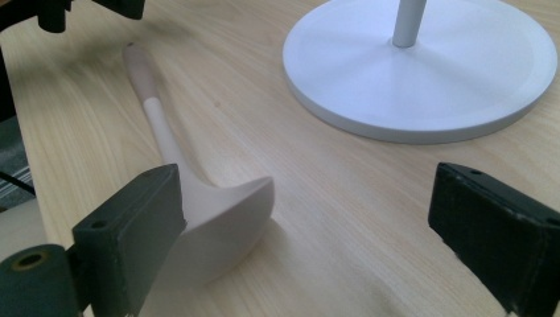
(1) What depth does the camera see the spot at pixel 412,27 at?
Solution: That's 22.6 cm.
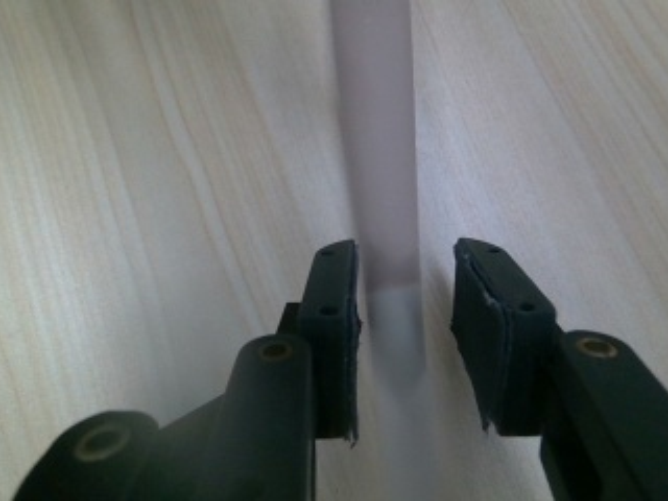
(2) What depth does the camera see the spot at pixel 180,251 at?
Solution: That's 13.4 cm.
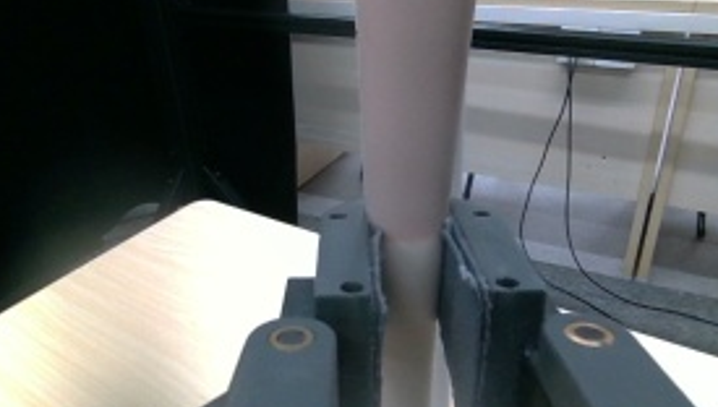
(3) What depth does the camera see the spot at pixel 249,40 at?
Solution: That's 143.9 cm.
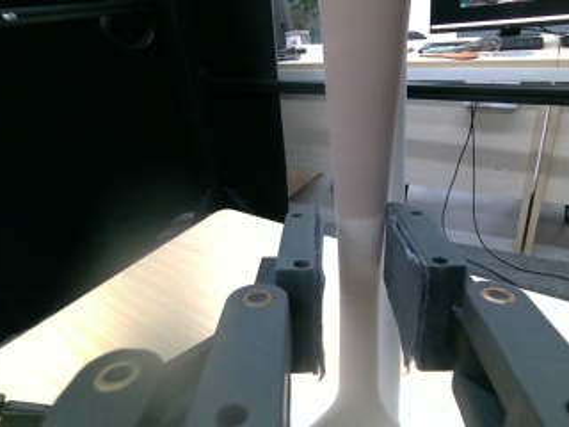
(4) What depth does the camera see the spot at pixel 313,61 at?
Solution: That's 164.3 cm.
